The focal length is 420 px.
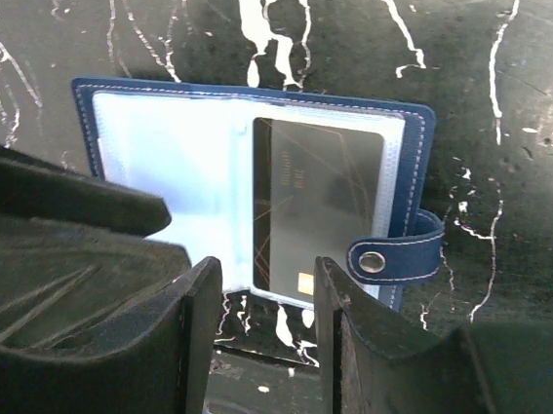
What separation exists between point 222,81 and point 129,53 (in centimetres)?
4.8

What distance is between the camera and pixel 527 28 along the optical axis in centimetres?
13.4

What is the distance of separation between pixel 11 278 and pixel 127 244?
3.5 centimetres

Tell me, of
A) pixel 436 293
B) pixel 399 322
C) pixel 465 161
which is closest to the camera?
pixel 399 322

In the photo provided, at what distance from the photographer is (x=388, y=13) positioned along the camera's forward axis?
14.8 cm

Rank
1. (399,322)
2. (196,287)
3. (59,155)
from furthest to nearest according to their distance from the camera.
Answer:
1. (59,155)
2. (196,287)
3. (399,322)

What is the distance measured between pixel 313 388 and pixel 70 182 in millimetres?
173

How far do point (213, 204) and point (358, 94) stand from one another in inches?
3.21

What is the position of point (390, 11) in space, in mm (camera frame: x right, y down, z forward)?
(40, -68, 147)

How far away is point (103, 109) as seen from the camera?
0.644 ft

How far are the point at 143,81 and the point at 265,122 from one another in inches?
2.33

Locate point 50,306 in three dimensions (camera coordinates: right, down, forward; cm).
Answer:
(-7.4, 3.3, 13.9)

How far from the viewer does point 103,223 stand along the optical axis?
17.3 cm

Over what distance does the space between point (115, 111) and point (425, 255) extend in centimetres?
14.8

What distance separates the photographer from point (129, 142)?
0.654 feet

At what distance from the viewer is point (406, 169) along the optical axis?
0.519ft

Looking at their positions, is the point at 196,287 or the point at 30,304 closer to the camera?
the point at 196,287

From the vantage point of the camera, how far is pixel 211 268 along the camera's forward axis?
13.4 cm

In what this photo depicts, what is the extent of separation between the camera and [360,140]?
0.160m

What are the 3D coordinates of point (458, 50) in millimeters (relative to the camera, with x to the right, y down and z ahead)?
(63, -54, 144)

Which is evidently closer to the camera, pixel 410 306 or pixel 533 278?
pixel 533 278

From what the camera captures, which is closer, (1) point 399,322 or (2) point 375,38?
(1) point 399,322

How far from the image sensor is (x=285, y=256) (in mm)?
194
